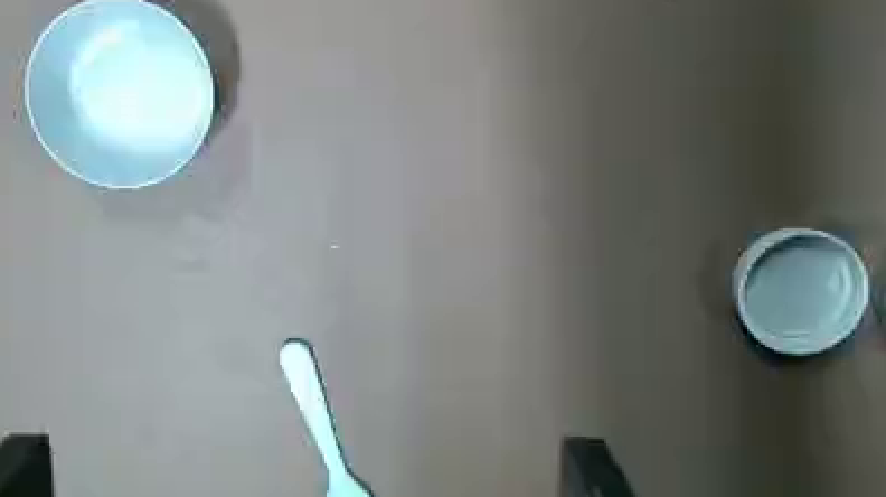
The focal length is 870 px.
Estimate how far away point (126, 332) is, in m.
0.61
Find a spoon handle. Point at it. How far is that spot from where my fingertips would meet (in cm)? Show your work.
Where the fingertips would meet: at (311, 453), depth ~ 15.6 cm
Spoon handle: at (296, 359), depth ~ 60.7 cm
Forward = object depth - fingertip depth = 60.7 - 15.6 = 45.1 cm
Right of the fingertips ~ -3.4 cm
Down from the fingertips ~ 8.1 cm
Straight-line distance = sqrt(forward**2 + right**2 + down**2) = sqrt(45.1**2 + (-3.4)**2 + 8.1**2) = 45.9 cm
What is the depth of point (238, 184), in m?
0.59
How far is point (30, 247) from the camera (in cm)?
60.7
